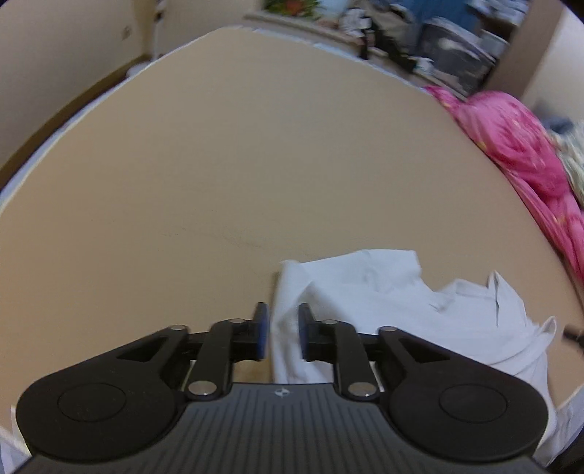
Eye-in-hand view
Find the difference in distance from the camera, pixel (417, 89) versus pixel (415, 246).
Answer: ~822 millimetres.
Calculate the distance from pixel (375, 225) to pixel (415, 246).
Answer: ~77 millimetres.
What's the camera's distance to pixel (238, 171)?
Answer: ~387 millimetres.
What's the range from the camera to pixel (375, 225)?
Answer: ~397 millimetres.
How far does pixel (114, 391) lie from the point of view of this shot?
Answer: ~52 millimetres.
Pixel (384, 117) — depth?
Answer: ~700 millimetres.
